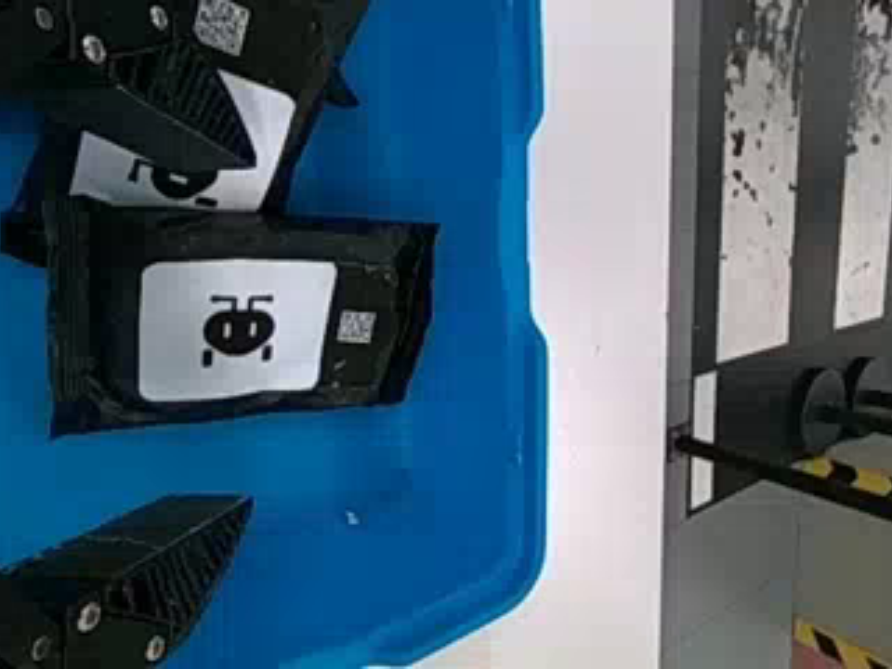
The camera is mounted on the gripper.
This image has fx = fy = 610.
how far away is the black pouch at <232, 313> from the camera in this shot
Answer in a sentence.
Seen from the camera, the black pouch at <232, 313> lies at a depth of 203 mm.
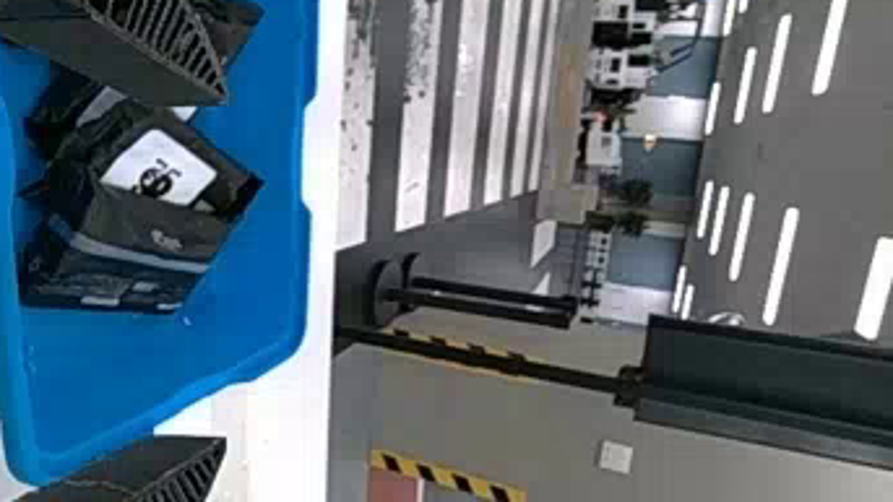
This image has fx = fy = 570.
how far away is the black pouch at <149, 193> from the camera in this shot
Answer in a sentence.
Seen from the camera, the black pouch at <149, 193> lies at a depth of 345 mm.
